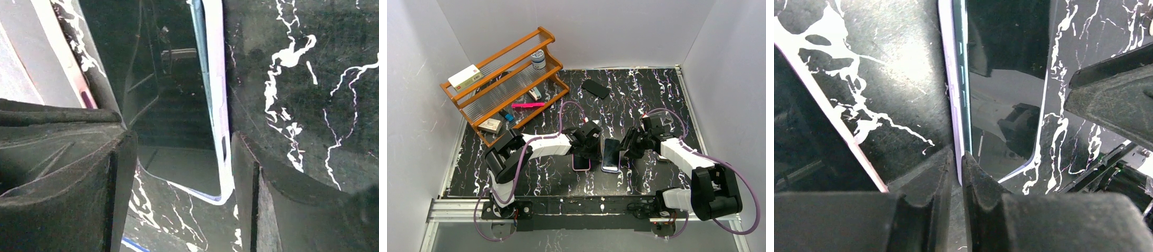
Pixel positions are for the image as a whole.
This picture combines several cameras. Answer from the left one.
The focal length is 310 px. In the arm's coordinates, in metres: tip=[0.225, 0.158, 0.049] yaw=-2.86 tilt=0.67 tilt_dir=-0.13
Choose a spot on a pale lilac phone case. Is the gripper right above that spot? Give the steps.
Pale lilac phone case: at (221, 111)
Going straight down, the gripper lands at: (208, 113)
Error right in the picture ~ 0.004 m
Error up in the picture ~ -0.001 m
Picture right, in the arm's axes = (cos(yaw), sin(yaw)) = (cos(-2.86), sin(-2.86)) = (-0.961, -0.278)
Picture up, in the arm's axes = (-sin(yaw), cos(yaw)) = (0.278, -0.961)
Move = error right * picture right + error up * picture up = 0.004 * (-0.961, -0.278) + (-0.001) * (0.278, -0.961) = (-0.004, 0.000) m
Target = tip + move = (0.225, 0.158) + (-0.004, 0.000) = (0.221, 0.158) m
Distance to move = sqrt((-0.004)**2 + 0.000**2) = 0.004 m
Lined up (within 0.02 m)? 0.004 < 0.02, so yes
